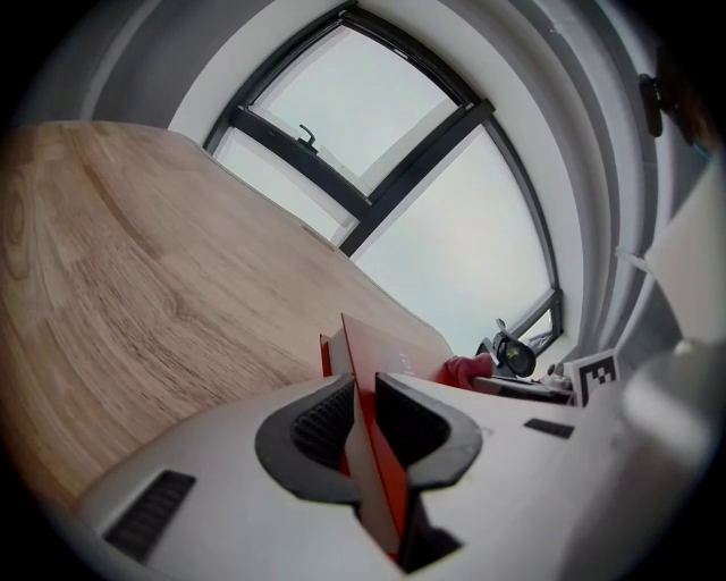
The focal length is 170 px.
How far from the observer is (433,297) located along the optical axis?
1.062 meters

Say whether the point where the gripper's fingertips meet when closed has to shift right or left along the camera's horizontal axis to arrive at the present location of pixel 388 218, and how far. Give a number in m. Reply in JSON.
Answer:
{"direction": "right", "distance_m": 0.126}

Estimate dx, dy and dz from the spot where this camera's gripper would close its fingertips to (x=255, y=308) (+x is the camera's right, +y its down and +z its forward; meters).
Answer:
(-0.120, -0.032, 0.053)

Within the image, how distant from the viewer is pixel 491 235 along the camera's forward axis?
878mm

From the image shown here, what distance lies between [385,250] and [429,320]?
60.2cm

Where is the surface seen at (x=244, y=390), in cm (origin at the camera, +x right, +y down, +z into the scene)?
(-8.6, 7.6, 10.0)

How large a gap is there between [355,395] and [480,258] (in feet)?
3.799

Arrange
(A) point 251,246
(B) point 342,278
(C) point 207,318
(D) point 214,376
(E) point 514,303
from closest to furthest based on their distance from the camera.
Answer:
(D) point 214,376 → (C) point 207,318 → (A) point 251,246 → (B) point 342,278 → (E) point 514,303

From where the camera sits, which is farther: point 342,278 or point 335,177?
point 335,177

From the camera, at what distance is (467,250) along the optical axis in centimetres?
92.1

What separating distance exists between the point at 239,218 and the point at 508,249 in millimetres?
1370

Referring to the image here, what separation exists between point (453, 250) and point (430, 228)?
198 mm

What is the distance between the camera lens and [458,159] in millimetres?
699

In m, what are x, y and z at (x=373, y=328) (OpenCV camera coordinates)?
(0.011, 0.037, 0.153)

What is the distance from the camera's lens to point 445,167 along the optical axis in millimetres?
714

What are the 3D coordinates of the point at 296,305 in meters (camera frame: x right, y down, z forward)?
(-0.084, 0.023, 0.213)

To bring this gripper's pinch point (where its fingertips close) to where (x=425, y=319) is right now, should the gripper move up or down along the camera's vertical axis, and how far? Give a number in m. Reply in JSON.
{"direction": "down", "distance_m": 0.164}

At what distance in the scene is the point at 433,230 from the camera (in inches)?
34.36

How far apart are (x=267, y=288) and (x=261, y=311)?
3.9 centimetres

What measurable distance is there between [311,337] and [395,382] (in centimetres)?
12.7

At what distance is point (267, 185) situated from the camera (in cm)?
71.9

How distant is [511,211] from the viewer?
0.807m

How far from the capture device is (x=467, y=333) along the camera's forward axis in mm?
1222

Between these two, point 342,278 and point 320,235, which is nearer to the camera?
point 342,278

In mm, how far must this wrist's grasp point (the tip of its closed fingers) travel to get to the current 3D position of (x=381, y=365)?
21

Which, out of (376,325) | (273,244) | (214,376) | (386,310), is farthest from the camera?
(386,310)

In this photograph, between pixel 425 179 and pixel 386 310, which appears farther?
pixel 425 179
